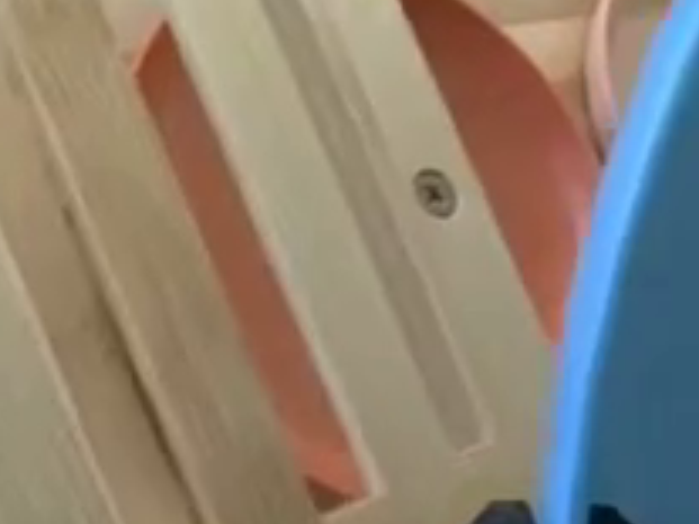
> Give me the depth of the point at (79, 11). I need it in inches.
6.5 in
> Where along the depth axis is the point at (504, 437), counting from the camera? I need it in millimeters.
178 mm
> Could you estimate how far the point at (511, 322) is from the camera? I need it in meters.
0.187 m
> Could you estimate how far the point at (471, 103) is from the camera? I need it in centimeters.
42.9 cm
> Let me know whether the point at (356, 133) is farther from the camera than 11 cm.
yes
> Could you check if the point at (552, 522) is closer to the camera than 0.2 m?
yes
